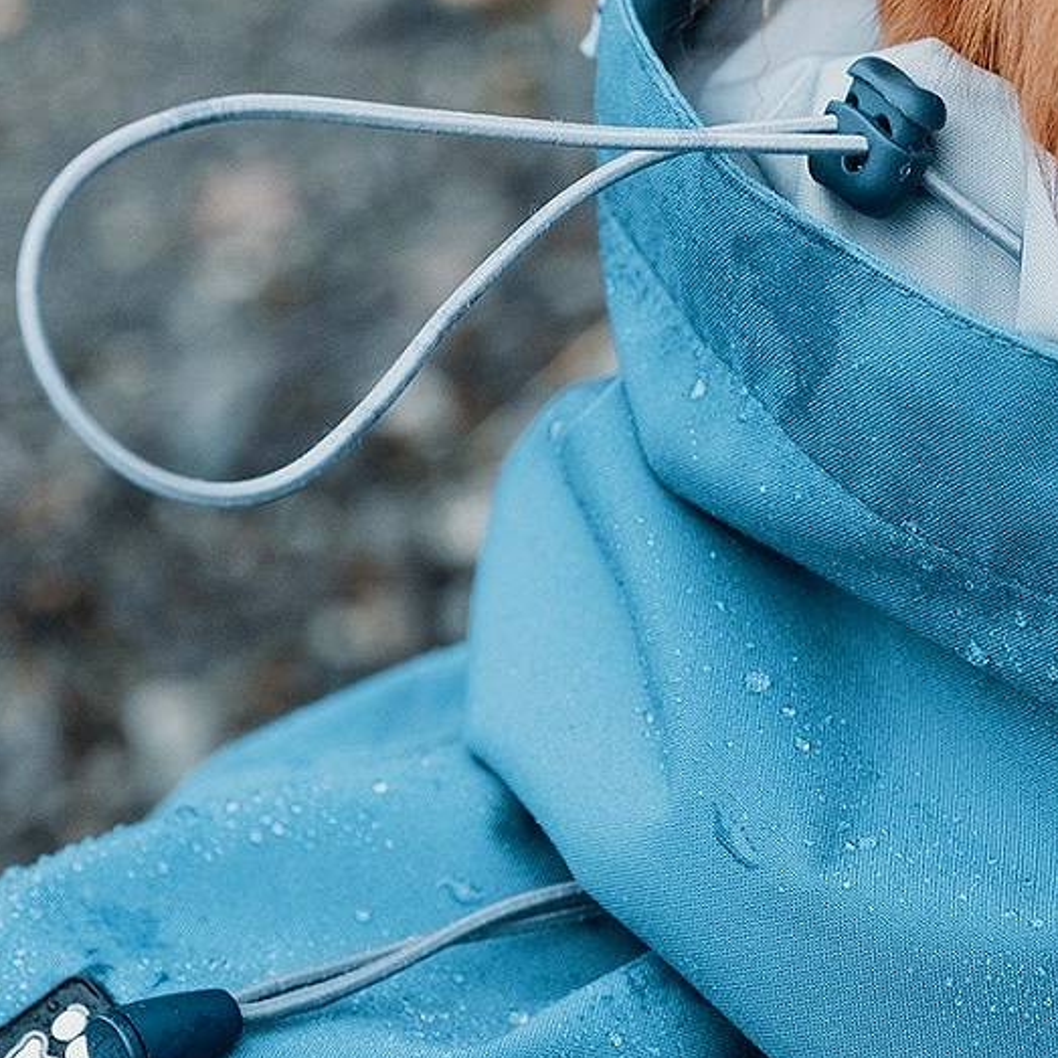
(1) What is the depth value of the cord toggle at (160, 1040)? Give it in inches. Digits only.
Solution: 16.4
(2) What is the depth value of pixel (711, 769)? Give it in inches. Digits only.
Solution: 16.5
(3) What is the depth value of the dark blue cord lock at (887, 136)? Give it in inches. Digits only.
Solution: 16.1
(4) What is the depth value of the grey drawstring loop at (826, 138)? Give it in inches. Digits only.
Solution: 16.3
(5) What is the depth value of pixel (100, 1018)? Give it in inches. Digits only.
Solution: 16.6
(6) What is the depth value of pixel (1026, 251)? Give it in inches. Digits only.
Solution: 16.0
